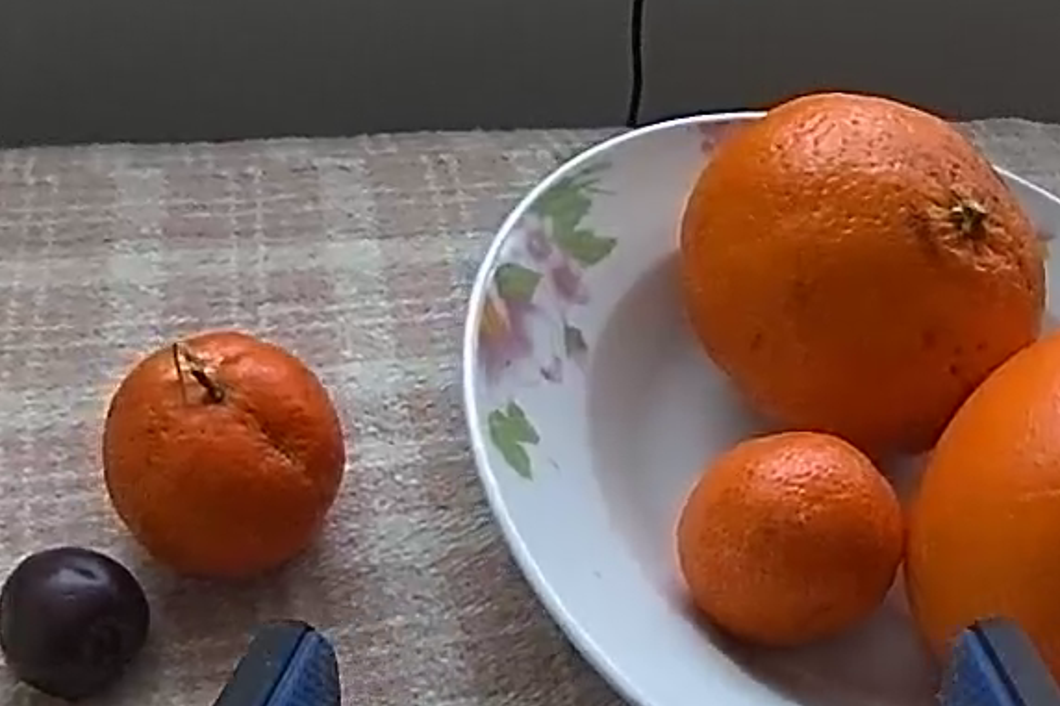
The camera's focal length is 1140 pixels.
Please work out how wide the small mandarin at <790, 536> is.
38 mm
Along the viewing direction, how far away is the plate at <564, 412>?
203 mm
